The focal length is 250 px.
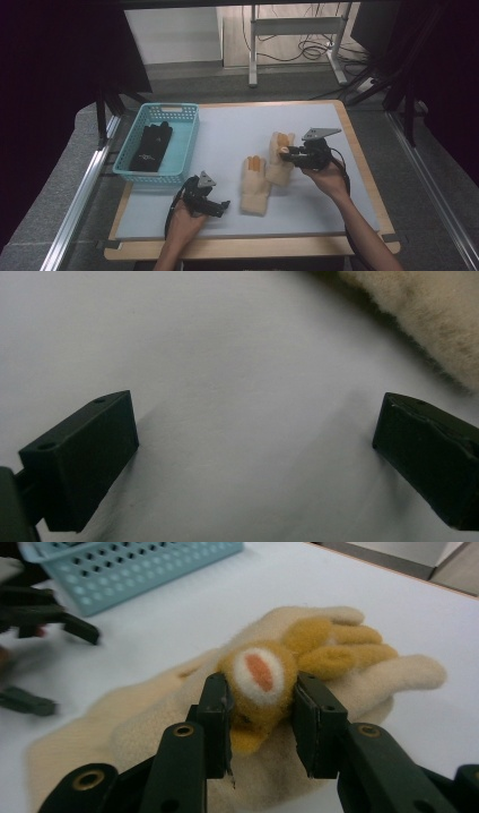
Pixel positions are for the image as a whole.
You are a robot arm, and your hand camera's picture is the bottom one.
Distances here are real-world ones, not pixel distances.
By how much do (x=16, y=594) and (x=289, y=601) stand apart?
0.294 m

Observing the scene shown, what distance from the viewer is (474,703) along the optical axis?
19.8 centimetres

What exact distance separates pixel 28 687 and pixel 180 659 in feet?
0.538

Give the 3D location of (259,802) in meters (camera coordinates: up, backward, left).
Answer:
(-0.056, -0.108, -0.009)

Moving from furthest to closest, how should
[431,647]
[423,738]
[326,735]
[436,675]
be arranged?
[431,647]
[423,738]
[436,675]
[326,735]

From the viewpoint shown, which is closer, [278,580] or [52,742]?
[52,742]

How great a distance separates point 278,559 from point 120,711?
0.316m

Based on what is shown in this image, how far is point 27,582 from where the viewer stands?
39.5 centimetres

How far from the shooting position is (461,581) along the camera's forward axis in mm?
1363

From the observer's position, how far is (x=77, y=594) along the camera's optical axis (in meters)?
0.302

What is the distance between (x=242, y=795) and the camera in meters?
0.109

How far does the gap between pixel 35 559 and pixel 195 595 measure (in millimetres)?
175

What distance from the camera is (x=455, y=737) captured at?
18.3cm

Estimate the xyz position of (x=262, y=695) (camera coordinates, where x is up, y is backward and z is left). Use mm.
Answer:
(-7, -89, -8)

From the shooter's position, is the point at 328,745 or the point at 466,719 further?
the point at 466,719

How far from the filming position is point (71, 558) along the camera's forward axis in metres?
0.276

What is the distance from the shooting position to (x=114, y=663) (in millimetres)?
271
